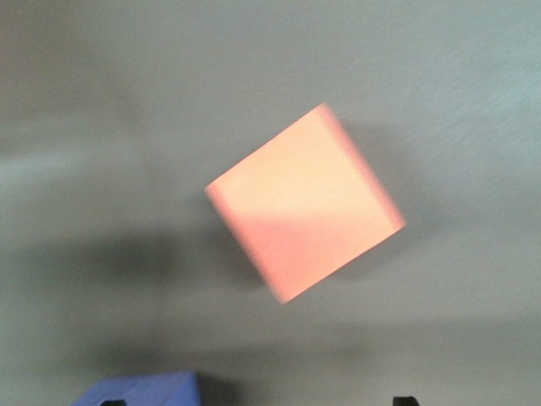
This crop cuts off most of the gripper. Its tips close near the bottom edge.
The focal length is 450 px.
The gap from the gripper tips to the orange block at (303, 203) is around 3 inches.
